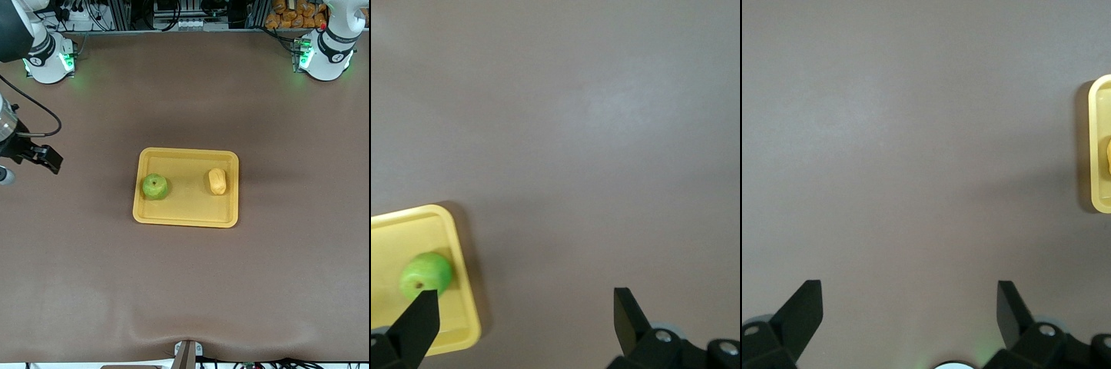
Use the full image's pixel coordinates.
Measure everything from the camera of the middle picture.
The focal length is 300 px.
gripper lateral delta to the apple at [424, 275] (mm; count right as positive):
-179
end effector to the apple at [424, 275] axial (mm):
297
